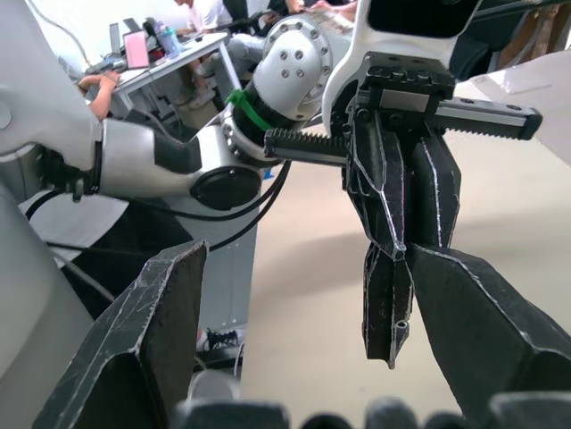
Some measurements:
**What depth does the camera see the point at <330, 143> at? [inches] No need to be exact.**
6

**How much more remote from the camera is the point at <265, 73> than the point at <393, 62>? [inches] No need to be exact.**
4

**What's the depth of the point at <302, 60> in this frame? [inches] No need to be exact.**
9

**Is the point at <389, 243> in front of the point at <492, 328>, as seen from the camera?**
no

**Does the point at <103, 323> lie beyond 1.8 inches of the camera?**
yes

